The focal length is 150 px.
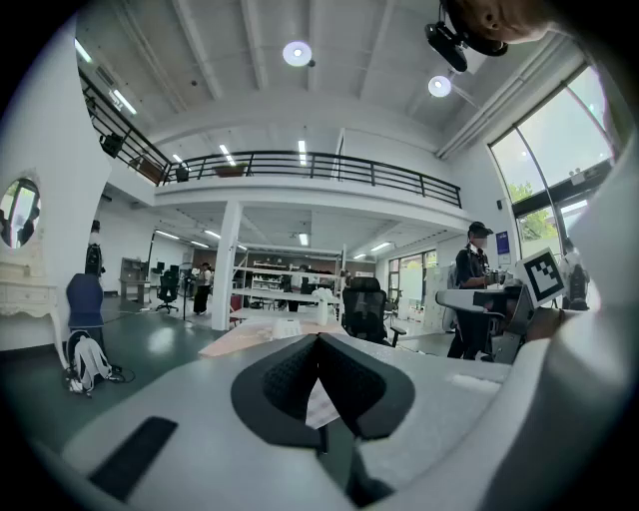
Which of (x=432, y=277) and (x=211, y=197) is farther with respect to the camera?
(x=432, y=277)

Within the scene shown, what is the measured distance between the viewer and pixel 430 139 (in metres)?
2.895

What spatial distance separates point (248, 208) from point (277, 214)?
28.16 inches

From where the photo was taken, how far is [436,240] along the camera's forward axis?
3.669m

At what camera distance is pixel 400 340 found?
2715 millimetres

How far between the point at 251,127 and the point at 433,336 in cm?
830.4

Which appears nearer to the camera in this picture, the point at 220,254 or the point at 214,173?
the point at 220,254

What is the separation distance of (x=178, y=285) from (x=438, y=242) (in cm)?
941.8

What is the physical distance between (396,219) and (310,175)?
6.241 ft

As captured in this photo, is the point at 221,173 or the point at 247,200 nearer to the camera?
the point at 247,200

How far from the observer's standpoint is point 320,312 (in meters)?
1.031

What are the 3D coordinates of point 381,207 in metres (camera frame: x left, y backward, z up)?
(-1.170, -2.556, 0.884)

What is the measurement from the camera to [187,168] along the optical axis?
281.8 centimetres

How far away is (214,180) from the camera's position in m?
2.417

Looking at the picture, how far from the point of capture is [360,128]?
310.8 centimetres

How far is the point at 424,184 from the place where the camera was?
2.985m

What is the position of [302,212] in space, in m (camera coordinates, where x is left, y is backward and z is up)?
(0.369, -3.444, 1.020)

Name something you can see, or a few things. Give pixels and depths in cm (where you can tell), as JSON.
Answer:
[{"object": "distant table", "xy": [241, 344], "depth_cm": 59.7}, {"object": "person", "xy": [468, 264]}]
